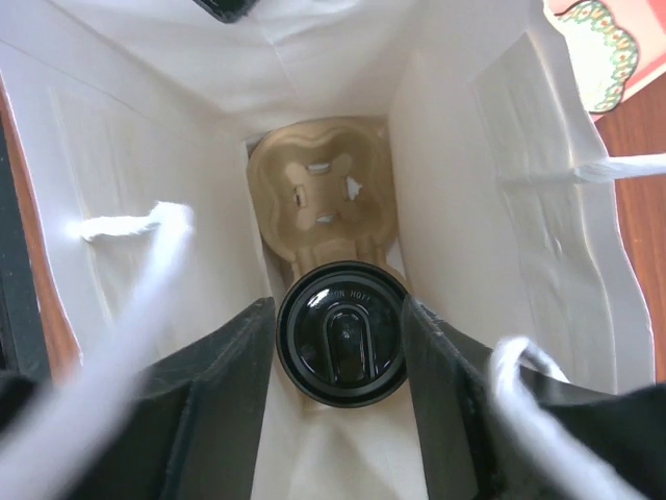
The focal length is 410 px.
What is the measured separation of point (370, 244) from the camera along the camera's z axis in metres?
0.30

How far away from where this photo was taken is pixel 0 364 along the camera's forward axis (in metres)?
0.33

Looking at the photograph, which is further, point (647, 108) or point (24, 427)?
point (647, 108)

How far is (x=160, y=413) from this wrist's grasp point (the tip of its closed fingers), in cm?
9.6

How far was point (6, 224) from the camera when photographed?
12.91 inches

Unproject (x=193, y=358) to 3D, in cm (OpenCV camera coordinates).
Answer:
(-3.3, 2.3, 9.0)

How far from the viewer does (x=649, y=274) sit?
433mm

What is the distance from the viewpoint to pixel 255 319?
0.12 meters

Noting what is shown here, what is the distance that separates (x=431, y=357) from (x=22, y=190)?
0.37 m

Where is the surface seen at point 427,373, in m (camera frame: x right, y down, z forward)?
(0.023, 0.031, 0.108)

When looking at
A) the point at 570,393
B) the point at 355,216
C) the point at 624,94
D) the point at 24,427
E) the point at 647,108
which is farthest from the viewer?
the point at 647,108

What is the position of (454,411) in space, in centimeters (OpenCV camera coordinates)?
(2.3, 3.1, 8.2)

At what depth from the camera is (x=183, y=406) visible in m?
0.06

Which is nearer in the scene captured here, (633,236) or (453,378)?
(453,378)

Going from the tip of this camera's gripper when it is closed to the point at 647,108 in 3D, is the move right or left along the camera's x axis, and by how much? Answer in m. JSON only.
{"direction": "right", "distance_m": 0.325}

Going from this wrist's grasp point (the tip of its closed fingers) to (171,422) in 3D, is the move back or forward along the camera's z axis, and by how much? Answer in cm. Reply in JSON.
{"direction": "back", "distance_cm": 9.0}

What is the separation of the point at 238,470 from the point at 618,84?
0.43 metres

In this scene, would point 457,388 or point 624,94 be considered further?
point 624,94

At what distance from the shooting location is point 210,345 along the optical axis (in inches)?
3.87

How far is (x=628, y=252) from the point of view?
0.43 meters

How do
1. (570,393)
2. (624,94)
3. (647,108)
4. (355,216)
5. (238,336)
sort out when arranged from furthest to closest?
1. (647,108)
2. (624,94)
3. (355,216)
4. (238,336)
5. (570,393)

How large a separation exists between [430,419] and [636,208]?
17.48 inches

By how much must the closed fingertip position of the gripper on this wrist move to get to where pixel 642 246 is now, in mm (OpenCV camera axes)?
(322, -29, 281)

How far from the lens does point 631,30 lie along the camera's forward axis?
0.40 meters

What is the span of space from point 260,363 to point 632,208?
45.7cm

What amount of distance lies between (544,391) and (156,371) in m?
0.07

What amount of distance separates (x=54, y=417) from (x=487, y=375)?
0.235ft
